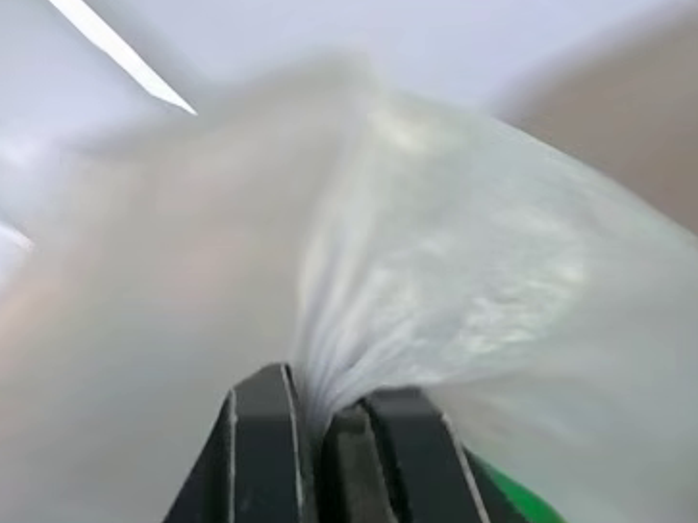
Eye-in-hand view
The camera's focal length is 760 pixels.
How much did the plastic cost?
The photo can't show that.

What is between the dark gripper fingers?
Pinched, translucent plastic.

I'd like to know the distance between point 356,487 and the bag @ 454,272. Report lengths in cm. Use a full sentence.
The Euclidean distance from point 356,487 to the bag @ 454,272 measures 5.7 cm.

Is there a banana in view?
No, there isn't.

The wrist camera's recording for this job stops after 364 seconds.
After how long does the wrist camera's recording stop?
364 seconds.

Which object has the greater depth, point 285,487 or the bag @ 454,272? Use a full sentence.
Of point 285,487 and the bag @ 454,272, the more distant from the viewpoint is the bag @ 454,272.

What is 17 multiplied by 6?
17 multiplied by 6 is 102.

